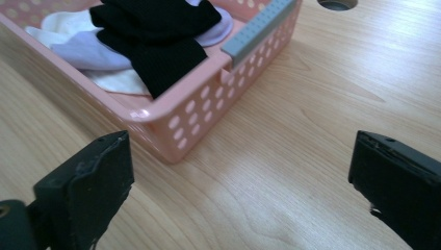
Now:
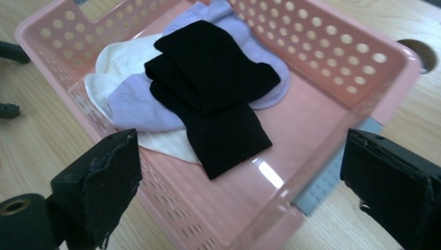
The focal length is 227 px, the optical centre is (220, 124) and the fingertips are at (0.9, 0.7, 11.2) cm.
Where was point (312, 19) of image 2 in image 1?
out of view
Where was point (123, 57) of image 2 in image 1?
[73, 22]
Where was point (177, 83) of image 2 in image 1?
[121, 24]
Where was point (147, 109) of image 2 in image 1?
[91, 50]
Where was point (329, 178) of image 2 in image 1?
[252, 27]
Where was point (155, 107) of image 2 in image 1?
[101, 49]
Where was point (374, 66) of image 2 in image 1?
out of view
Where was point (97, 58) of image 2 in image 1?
[44, 21]
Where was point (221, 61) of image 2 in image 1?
[163, 5]
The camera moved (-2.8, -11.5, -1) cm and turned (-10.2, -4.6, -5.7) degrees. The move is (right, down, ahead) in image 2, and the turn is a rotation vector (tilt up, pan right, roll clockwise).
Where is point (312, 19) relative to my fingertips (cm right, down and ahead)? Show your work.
Same point in image 1: out of view, so can't triangulate
Estimated depth ≈ 20.3 cm
Right of the camera = (x − centre x) × depth / focal length = (312 − 220) × 20.3 / 227 = 8.2 cm
Down from the camera = (y − centre y) × depth / focal length = (19 − 124) × 20.3 / 227 = -9.4 cm
Offset = (right, down, depth) − fingertips = (8.2, -9.4, 20.3) − (0.9, 0.7, 11.2) = (7.3, -10.1, 9.1) cm
If I closed now, would that point be between the fingertips? no
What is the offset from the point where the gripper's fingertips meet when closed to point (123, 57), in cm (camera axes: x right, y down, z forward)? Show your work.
Same point in image 1: (73, 22)
Lens distortion: small
With the camera's turn undone = (73, 22) rotated by (10.2, 4.6, 5.7) degrees = (97, -39)
Parallax in y = -39 − 57 = -96 px
Pixels from centre = -39 − 124 = -163 px
Depth = (focal length × move down − pixels from centre × move ahead) / parallax = (227 × (-11.5) − (-163) × (-1)) / (-96) = (-2610.5 − 163) / (-96) = -2773.5 / (-96) = 28.9 cm
Right of the camera = (x − centre x) × depth / focal length = (123 − 220) × 28.9 / 227 = -12.3 cm
Down from the camera = (y − centre y) × depth / focal length = (57 − 124) × 28.9 / 227 = -8.5 cm
Offset = (right, down, depth) − fingertips = (-12.3, -8.5, 28.9) − (0.9, 0.7, 11.2) = (-13.2, -9.2, 17.7) cm
If I closed now, would that point be between the fingertips? no
